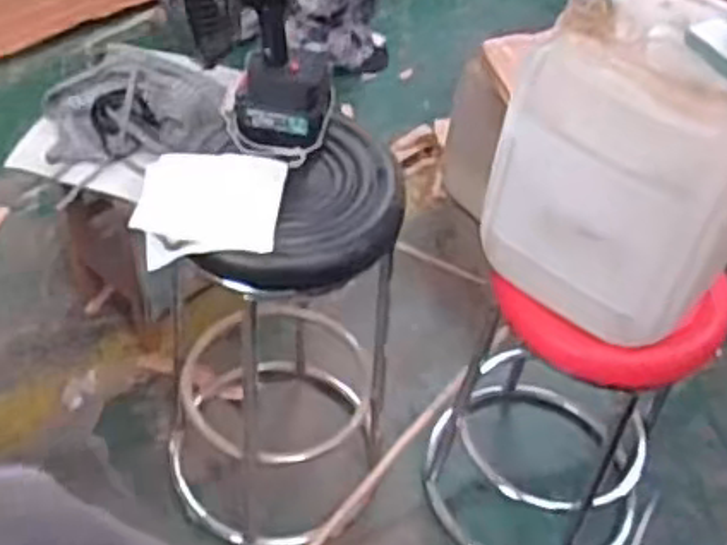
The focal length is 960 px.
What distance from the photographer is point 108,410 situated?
1.988 m

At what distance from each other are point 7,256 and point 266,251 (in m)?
1.243

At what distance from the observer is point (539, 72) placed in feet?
3.708

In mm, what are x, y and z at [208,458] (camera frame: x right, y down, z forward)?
(-309, 369, 1904)

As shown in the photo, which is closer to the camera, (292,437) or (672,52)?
(672,52)

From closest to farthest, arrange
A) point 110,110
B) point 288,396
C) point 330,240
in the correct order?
point 330,240, point 110,110, point 288,396

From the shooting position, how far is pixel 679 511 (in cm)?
197.5

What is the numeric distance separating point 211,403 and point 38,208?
0.769 meters

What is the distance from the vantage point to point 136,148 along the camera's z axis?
1708 mm

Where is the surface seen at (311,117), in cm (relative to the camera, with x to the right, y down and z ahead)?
(-7.3, -21.5, 131.4)

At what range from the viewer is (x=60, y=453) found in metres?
1.831

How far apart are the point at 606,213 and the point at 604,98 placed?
0.172 metres

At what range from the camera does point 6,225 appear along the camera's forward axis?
2301 mm

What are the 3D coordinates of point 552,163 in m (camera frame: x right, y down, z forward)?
(0.235, -0.135, 1.190)

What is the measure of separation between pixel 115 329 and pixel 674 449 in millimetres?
1206

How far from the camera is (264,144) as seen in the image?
1349 millimetres

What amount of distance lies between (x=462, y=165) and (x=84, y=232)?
974mm

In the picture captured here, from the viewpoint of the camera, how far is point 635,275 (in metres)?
1.242

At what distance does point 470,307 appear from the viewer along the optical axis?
7.702ft

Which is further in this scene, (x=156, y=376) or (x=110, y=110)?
(x=156, y=376)

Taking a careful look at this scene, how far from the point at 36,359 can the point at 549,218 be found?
1255 millimetres

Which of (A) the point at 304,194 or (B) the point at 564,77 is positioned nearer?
(B) the point at 564,77

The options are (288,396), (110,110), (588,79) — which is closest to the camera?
(588,79)
